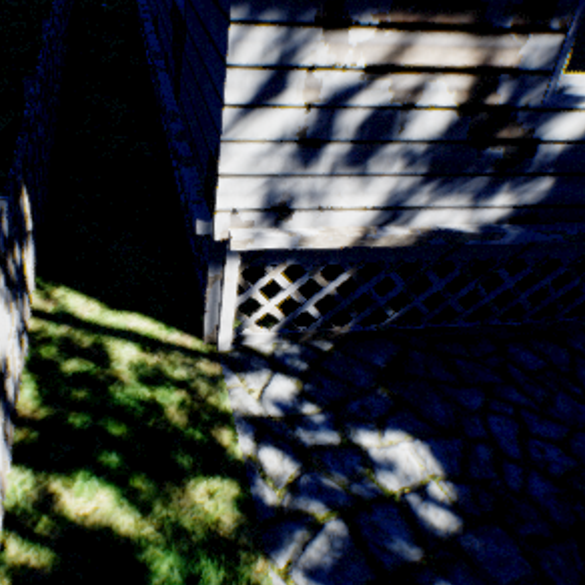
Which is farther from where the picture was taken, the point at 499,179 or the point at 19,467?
the point at 499,179

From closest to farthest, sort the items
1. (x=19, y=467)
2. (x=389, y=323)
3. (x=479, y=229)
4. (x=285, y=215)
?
1. (x=19, y=467)
2. (x=285, y=215)
3. (x=479, y=229)
4. (x=389, y=323)

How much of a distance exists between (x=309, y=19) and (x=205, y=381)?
252cm

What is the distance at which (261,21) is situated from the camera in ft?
11.9

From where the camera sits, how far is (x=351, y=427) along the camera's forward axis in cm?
451

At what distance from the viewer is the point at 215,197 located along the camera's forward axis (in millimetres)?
4264

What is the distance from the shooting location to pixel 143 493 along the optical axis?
3778 millimetres

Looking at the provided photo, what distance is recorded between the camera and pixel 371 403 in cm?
474

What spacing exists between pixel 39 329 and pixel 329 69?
2913 mm

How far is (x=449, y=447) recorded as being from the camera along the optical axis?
4496mm

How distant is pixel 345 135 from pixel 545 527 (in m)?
2.68

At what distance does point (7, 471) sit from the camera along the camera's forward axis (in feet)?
11.9

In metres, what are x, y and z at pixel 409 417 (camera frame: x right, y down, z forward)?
(0.79, 0.88, 4.68)

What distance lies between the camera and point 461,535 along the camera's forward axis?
3923 mm

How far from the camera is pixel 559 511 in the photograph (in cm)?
420

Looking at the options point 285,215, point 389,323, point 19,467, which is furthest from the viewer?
point 389,323

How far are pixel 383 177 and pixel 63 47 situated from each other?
7839mm

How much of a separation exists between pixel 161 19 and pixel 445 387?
5521 mm

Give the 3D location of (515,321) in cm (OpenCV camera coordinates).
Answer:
(182, 25, 569)

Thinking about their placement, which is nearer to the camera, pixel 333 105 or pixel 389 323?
pixel 333 105

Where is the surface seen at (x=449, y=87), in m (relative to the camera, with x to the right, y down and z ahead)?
(0.95, -1.28, 4.19)

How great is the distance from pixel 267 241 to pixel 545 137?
78.4 inches
